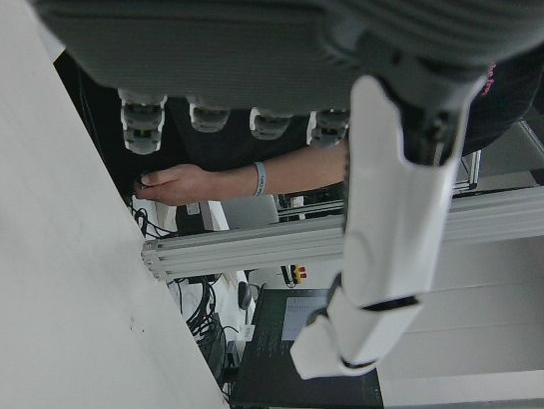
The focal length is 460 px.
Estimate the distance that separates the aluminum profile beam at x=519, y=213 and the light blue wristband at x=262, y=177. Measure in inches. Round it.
Around 16 in.
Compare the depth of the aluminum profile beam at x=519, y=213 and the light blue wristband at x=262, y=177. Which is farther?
The light blue wristband lies farther out.
